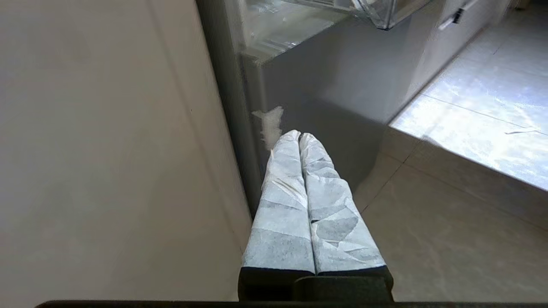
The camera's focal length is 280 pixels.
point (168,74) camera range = 44 cm.
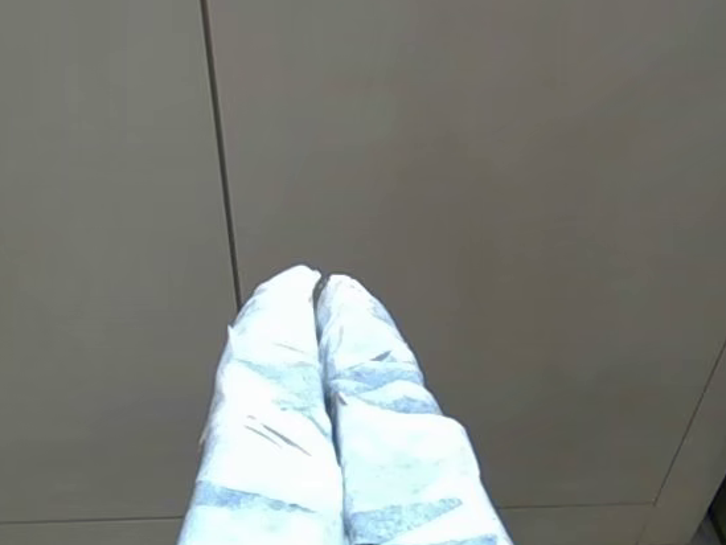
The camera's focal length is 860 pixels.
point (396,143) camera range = 68 cm.
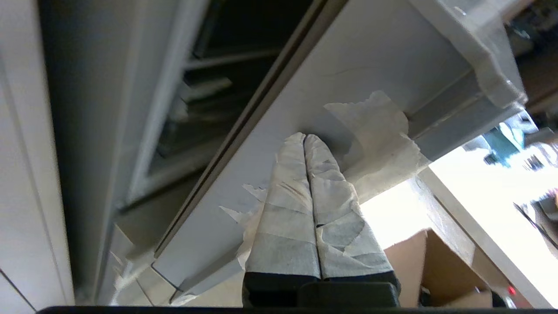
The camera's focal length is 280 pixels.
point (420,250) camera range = 117 cm.
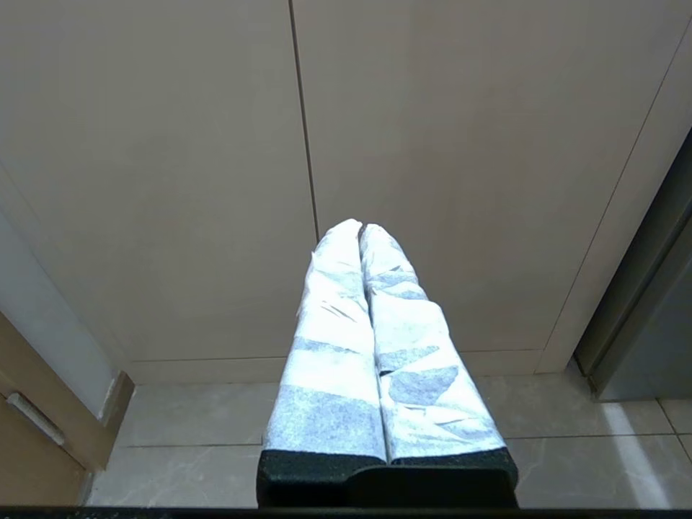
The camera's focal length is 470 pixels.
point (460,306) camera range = 92 cm.
